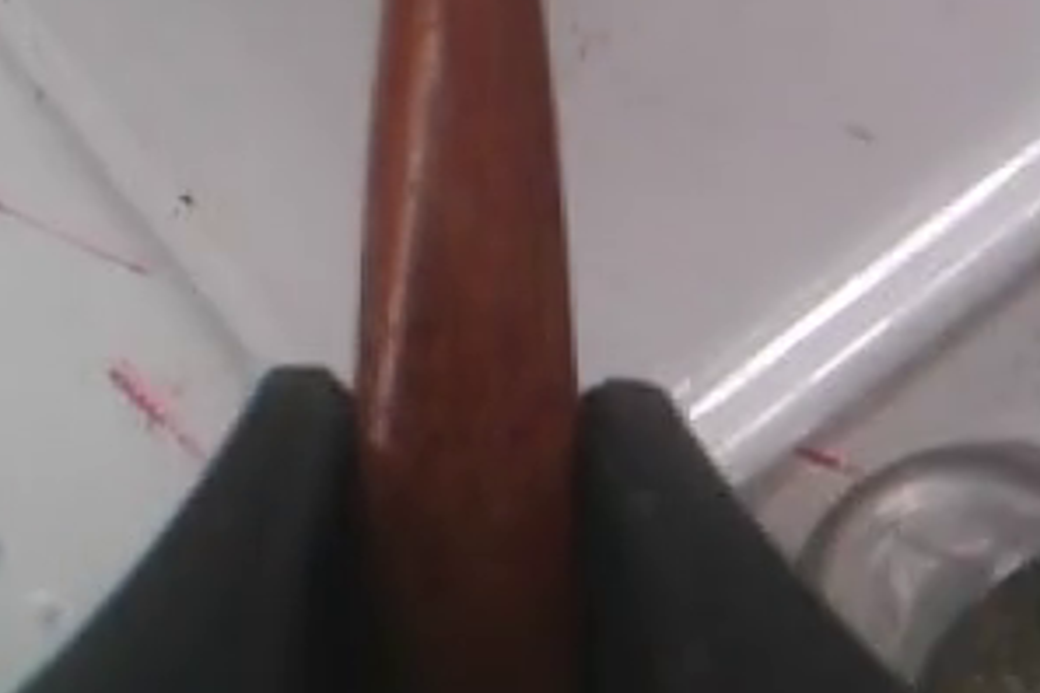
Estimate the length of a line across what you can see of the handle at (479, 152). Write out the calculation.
Real span ≈ 1.3 cm
Edge pixels: (372, 152), (558, 152)
Apparent span = 558 - 372 = 186 px
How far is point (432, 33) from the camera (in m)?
0.118
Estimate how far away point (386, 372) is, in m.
0.113
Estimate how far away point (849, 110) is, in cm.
30.7
